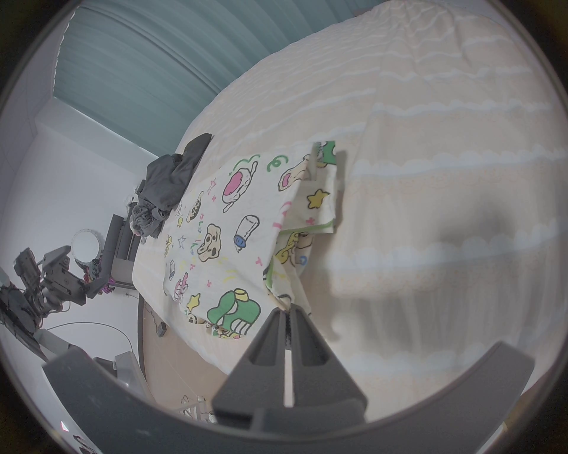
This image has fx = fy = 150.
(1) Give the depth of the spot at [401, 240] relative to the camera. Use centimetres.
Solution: about 9.7cm
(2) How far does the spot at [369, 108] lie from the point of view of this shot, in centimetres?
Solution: about 14.6cm
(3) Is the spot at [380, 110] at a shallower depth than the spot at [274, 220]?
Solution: nope
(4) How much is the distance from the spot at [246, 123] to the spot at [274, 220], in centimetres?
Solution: about 33.4cm
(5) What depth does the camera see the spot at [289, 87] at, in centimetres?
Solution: about 27.6cm
